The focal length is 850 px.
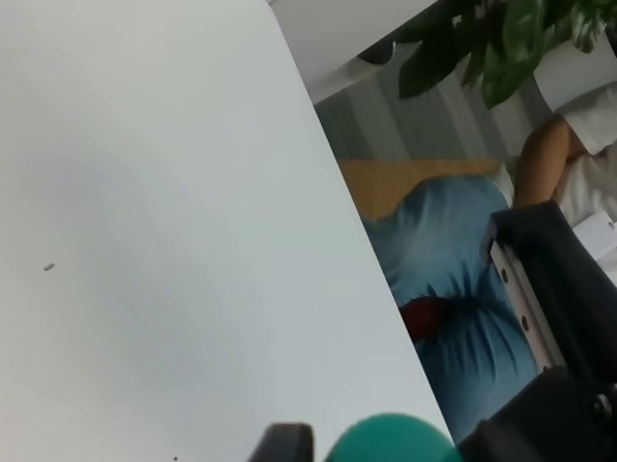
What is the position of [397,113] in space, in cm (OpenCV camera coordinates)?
(22.6, -29.9, 217.1)

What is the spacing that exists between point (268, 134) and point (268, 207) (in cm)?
6.4

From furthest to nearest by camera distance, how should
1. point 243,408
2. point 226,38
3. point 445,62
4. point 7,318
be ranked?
point 445,62
point 226,38
point 243,408
point 7,318

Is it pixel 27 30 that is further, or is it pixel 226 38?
pixel 226 38

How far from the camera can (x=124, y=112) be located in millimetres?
504

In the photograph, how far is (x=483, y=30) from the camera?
4.411 ft

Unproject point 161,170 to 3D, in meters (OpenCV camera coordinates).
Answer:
(-0.086, -0.035, 0.504)

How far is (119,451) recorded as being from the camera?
0.40 meters

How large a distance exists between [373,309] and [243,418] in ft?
0.56

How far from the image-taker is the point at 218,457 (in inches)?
17.29

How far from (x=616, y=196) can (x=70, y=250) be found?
948 mm

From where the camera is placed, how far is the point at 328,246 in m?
0.60

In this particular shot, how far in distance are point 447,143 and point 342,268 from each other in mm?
1780

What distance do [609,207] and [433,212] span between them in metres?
0.27

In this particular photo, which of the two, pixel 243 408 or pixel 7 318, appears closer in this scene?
pixel 7 318

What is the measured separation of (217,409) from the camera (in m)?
0.46

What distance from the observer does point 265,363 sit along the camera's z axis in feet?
1.64

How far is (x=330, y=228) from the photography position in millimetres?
611

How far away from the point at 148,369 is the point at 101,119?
0.15 meters

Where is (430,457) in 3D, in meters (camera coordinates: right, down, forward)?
(0.016, 0.029, 0.108)

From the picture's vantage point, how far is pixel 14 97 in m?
0.45

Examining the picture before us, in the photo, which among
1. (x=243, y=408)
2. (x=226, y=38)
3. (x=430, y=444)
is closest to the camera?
(x=430, y=444)

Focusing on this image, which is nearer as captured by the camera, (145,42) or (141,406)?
(141,406)
